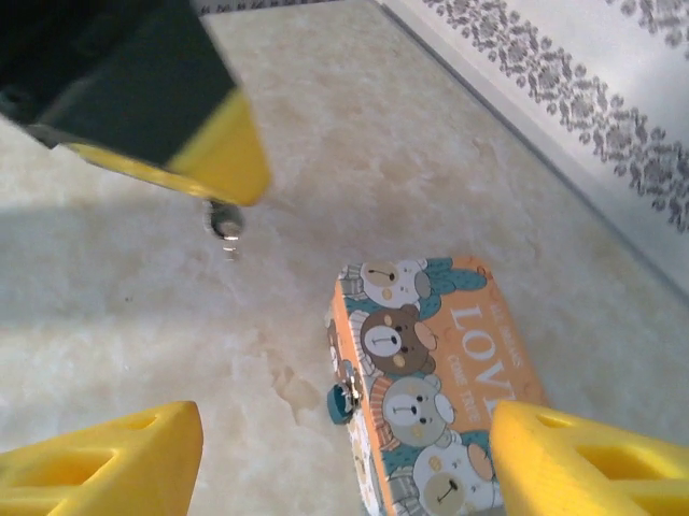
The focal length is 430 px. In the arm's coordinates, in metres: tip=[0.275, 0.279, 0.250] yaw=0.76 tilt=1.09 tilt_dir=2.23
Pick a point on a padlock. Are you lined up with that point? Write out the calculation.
Padlock: at (340, 403)
Where the gripper would land if lowered vertically: below the picture
Offset right in the picture ≈ 0.037 m
Offset up in the picture ≈ 0.072 m
Picture right, in the arm's axes = (cos(yaw), sin(yaw)) = (cos(0.76), sin(0.76)) = (0.725, 0.689)
Picture up, in the arm's axes = (-sin(yaw), cos(yaw)) = (-0.689, 0.725)
Move = offset right × picture right + offset up × picture up = 0.037 × (0.725, 0.689) + 0.072 × (-0.689, 0.725) = (-0.023, 0.078) m
New position = tip + move = (0.275, 0.279) + (-0.023, 0.078) = (0.252, 0.357) m
Distance to move = √((-0.023)² + 0.078²) = 0.081 m
Lined up (within 0.02 m)? 0.081 ≥ 0.02, so no
